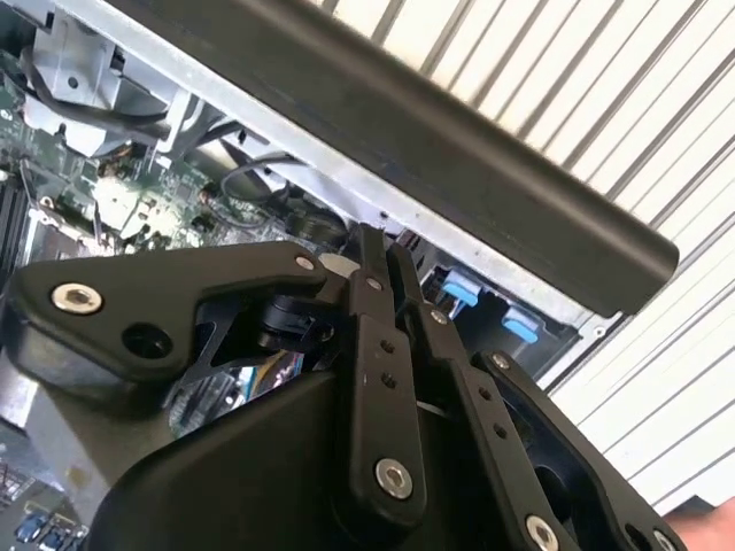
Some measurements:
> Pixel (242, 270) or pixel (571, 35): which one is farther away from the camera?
Pixel (571, 35)
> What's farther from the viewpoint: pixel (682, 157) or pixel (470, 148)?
Pixel (682, 157)
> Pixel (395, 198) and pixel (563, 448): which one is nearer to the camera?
Pixel (563, 448)
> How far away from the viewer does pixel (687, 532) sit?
Roughly 55.8cm
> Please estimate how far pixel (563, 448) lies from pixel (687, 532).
Roughly 64.6cm
